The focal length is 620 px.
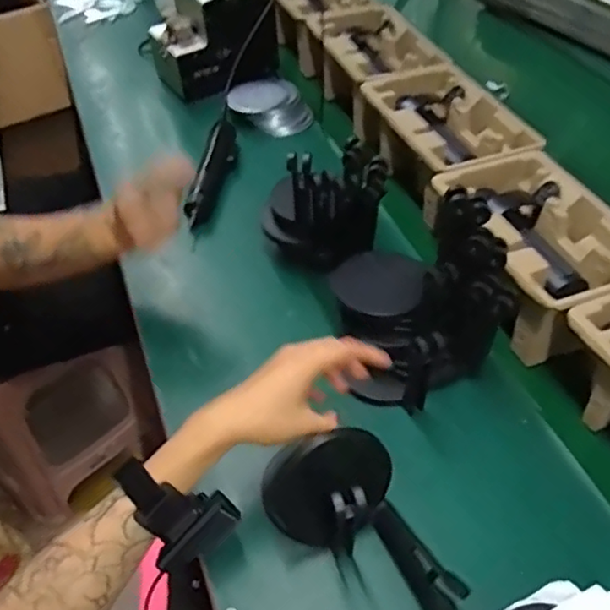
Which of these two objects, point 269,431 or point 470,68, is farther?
point 470,68

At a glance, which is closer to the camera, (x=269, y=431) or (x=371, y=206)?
(x=269, y=431)

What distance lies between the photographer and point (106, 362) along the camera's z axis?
4.695ft

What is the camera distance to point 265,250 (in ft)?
2.629

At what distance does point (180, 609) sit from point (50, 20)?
43.70 inches

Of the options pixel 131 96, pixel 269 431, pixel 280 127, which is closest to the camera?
pixel 269 431

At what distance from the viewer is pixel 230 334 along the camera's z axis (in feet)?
2.495

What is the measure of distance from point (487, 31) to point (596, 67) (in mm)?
260

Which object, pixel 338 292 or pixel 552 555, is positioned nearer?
pixel 552 555

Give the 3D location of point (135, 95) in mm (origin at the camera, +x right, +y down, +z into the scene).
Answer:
(-290, -356, 1069)

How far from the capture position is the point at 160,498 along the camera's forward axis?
441mm

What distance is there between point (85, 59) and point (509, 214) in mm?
865

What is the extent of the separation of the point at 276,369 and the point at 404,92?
51.7cm

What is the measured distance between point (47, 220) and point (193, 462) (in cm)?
36.6

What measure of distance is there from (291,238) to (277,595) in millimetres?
388

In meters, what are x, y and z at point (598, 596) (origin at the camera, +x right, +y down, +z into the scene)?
(0.206, 0.205, 0.425)

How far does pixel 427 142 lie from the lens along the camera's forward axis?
0.752m

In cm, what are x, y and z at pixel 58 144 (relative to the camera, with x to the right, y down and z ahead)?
(-48.9, -31.6, 123.4)

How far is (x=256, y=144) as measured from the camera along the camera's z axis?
97.5 centimetres

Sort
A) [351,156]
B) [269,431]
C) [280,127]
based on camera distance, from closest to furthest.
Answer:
1. [269,431]
2. [351,156]
3. [280,127]

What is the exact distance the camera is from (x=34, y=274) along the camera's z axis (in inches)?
27.06

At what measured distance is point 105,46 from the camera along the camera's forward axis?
3.848 feet

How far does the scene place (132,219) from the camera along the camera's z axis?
2.020ft
